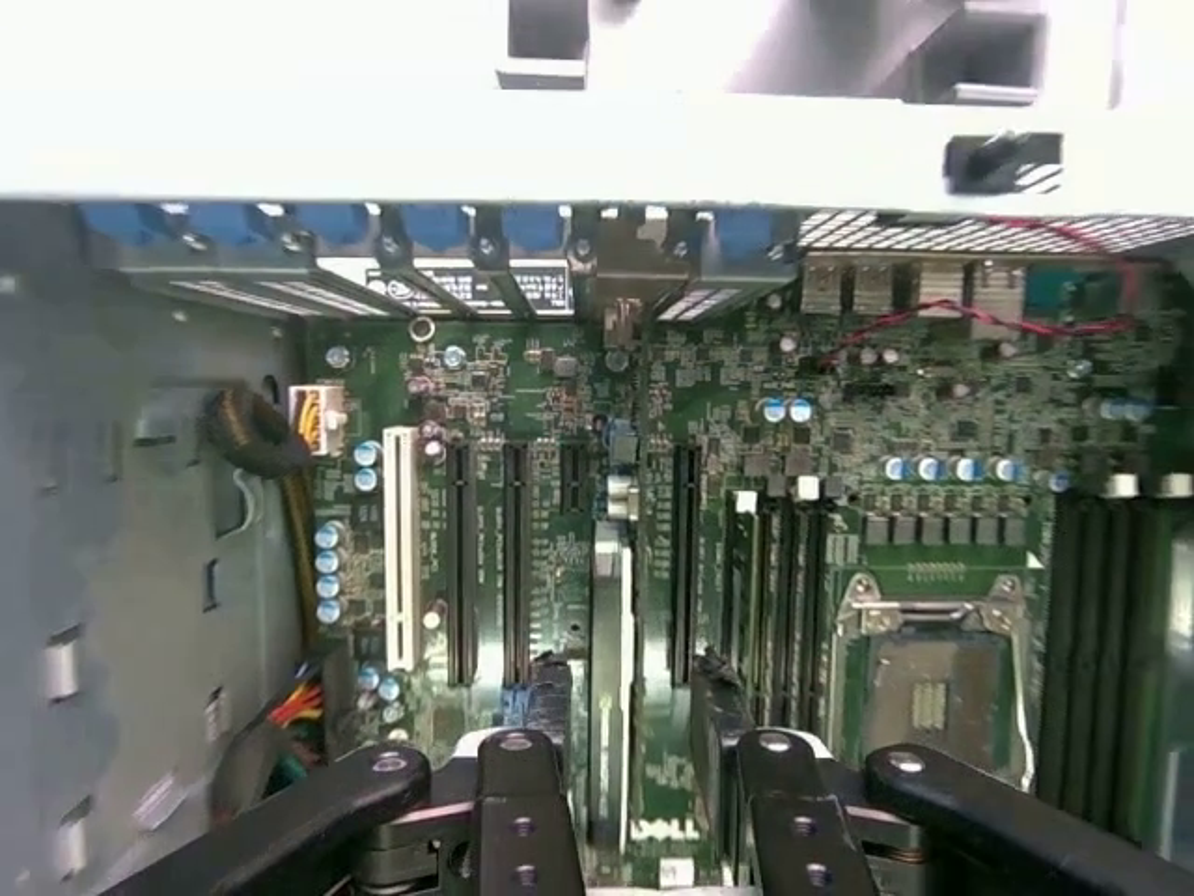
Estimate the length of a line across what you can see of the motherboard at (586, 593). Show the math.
Real size: about 27.6 cm
Edge pixels: (321, 624), (1059, 538)
Size in the image = sqrt((1059 - 321)^2 + (624 - 538)^2) = 743 px
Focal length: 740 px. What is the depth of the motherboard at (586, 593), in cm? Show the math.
Distance = focal length * real size / size in the image = 740 * 27.6 / 743 = 27.5 cm
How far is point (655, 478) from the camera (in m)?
0.269
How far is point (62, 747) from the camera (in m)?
0.150
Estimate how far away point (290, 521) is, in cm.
26.2
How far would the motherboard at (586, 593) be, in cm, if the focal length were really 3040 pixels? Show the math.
Distance = focal length * real size / size in the image = 3040 * 27.6 / 743 = 112.9 cm
